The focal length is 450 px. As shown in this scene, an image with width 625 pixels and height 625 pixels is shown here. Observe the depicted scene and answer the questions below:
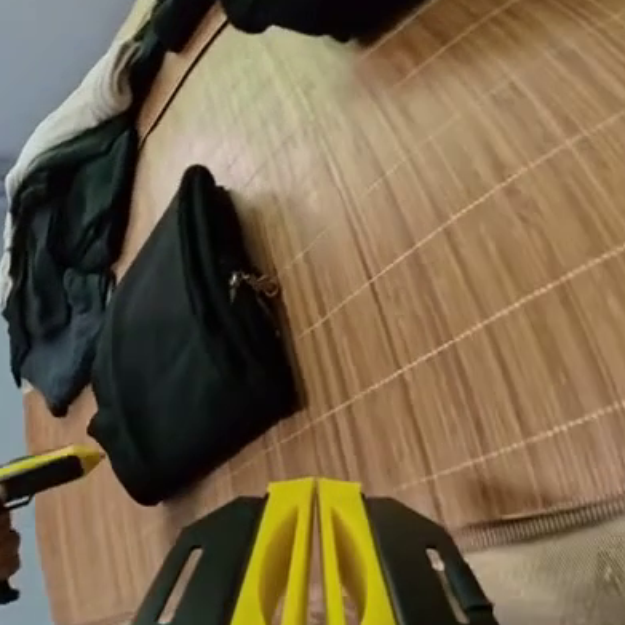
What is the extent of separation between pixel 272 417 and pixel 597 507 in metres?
0.241

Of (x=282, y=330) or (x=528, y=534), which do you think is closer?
(x=528, y=534)

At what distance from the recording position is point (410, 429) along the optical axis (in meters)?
0.258

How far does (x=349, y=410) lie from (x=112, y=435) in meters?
0.294

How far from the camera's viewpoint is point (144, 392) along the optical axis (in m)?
0.422

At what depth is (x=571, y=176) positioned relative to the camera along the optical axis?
0.724 feet

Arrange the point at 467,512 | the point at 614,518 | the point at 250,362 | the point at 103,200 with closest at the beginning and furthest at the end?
the point at 614,518
the point at 467,512
the point at 250,362
the point at 103,200

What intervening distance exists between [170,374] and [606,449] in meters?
0.344

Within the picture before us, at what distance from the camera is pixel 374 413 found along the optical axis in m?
0.282

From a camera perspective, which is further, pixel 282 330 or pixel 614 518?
pixel 282 330

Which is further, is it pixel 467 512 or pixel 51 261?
pixel 51 261

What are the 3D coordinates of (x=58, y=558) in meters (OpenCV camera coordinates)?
(-0.696, 0.586, 0.949)

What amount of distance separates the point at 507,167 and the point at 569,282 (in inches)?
3.21

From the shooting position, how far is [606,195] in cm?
20.4

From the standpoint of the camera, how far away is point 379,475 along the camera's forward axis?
26.7cm

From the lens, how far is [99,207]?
756 mm

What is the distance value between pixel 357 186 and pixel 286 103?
0.168 metres

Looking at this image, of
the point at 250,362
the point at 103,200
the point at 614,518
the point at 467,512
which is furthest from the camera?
the point at 103,200

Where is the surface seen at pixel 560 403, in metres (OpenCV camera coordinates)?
(0.119, 0.035, 0.196)

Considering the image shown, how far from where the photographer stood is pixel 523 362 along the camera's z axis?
0.217m

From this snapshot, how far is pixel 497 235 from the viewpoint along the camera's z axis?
246 mm

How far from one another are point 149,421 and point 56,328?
2.160 ft

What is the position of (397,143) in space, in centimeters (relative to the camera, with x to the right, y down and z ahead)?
(5.7, -12.4, 32.3)
